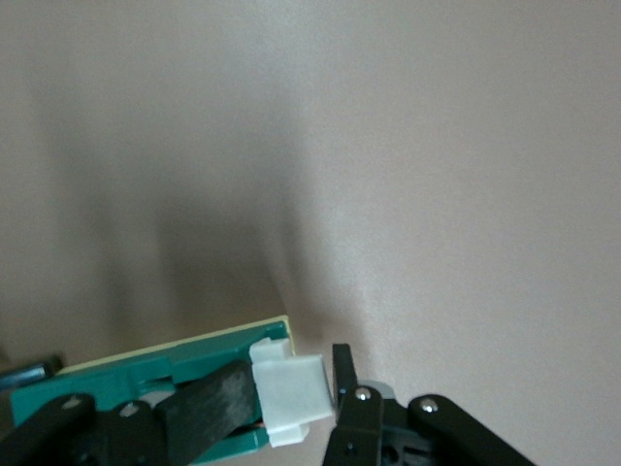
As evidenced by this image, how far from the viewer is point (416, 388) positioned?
0.196 metres

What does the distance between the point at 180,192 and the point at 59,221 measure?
6.3 cm

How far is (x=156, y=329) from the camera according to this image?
0.622 feet

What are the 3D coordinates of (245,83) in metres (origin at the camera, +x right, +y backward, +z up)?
(-0.036, -0.201, 0.081)

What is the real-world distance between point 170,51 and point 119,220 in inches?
3.70

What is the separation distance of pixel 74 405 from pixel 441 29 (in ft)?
0.791

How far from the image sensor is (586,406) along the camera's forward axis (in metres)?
0.202

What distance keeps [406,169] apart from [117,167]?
15.2cm

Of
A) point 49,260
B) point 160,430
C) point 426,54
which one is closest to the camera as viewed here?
point 160,430

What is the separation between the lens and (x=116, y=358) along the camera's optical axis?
0.178 m

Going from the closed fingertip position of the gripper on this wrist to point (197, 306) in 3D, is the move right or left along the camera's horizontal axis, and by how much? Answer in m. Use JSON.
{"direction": "left", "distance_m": 0.048}

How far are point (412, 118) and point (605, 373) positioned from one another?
175 mm

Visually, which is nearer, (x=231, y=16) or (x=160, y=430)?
(x=160, y=430)

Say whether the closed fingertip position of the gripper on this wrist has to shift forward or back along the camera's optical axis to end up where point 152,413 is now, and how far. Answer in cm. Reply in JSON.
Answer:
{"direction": "back", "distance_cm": 5.1}

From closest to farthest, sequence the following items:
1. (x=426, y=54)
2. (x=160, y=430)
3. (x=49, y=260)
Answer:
(x=160, y=430) < (x=49, y=260) < (x=426, y=54)

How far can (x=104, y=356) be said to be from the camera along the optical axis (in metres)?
0.187

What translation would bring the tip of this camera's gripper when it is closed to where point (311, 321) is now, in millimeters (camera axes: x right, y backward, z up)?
(10, -31, 14)

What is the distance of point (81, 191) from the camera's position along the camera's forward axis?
0.192 meters

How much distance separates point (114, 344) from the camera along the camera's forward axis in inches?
7.39

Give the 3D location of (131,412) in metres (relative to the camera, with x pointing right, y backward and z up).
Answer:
(-0.052, -0.107, -0.051)

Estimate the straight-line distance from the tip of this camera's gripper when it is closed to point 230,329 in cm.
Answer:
4.2

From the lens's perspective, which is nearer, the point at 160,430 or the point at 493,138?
the point at 160,430

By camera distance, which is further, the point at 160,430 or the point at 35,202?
the point at 35,202

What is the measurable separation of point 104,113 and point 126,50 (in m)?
0.036

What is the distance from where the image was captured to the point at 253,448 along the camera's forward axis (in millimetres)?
145

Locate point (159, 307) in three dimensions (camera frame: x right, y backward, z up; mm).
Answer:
(-78, -190, -37)

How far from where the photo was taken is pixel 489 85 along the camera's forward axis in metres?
0.210
